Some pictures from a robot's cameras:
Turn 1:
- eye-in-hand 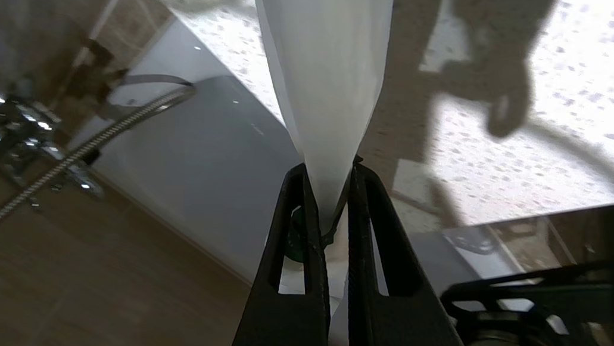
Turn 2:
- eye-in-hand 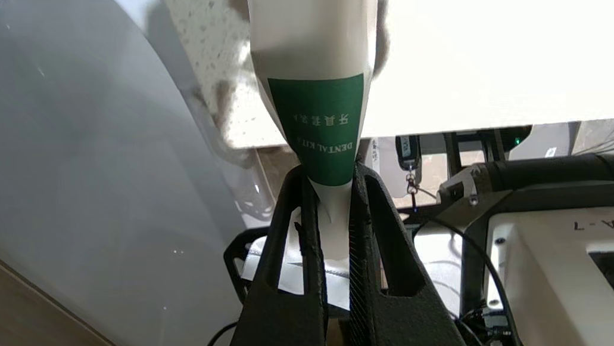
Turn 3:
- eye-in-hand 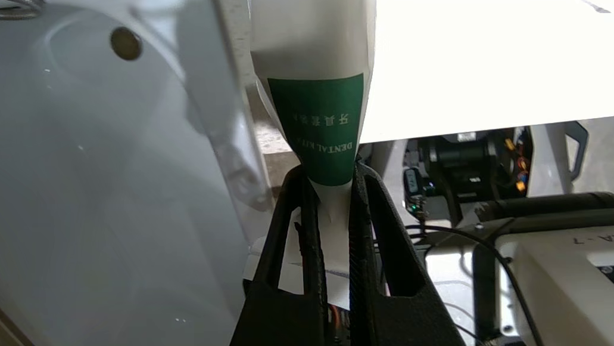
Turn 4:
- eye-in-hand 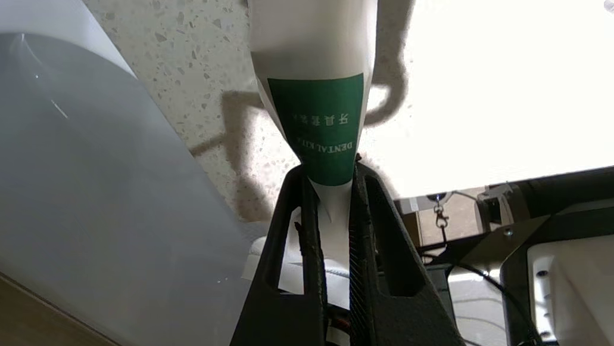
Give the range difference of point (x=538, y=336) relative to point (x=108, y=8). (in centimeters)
about 23.0cm
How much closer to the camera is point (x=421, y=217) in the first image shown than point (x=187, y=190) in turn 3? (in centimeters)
83.9cm
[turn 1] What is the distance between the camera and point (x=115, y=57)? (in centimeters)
about 62.0cm
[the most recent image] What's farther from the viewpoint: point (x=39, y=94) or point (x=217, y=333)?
point (x=217, y=333)
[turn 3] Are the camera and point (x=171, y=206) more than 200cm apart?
no
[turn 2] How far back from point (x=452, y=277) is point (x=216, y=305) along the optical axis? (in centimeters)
about 106.4cm
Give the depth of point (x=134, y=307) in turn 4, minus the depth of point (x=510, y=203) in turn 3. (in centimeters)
60.3cm
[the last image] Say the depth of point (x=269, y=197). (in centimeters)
about 27.6cm
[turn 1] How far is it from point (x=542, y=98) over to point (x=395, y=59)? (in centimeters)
about 6.6cm
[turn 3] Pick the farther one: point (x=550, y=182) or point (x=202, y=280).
point (x=202, y=280)
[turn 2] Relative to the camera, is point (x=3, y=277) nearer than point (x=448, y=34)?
no
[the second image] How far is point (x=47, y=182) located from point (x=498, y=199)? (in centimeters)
about 104.6cm
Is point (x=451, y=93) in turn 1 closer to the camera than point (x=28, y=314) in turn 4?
yes
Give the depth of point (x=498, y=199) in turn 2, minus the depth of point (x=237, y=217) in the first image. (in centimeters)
-66.2cm
